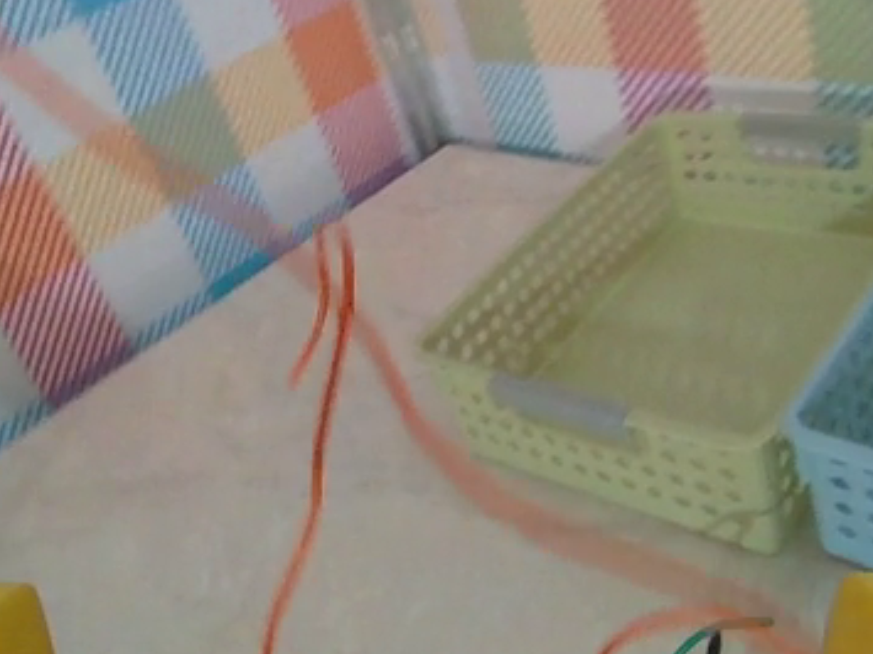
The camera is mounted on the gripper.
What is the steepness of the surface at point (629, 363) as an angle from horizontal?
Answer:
0 deg
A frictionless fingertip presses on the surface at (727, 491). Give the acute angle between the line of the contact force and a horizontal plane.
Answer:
3 deg
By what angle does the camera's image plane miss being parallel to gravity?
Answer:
32 deg
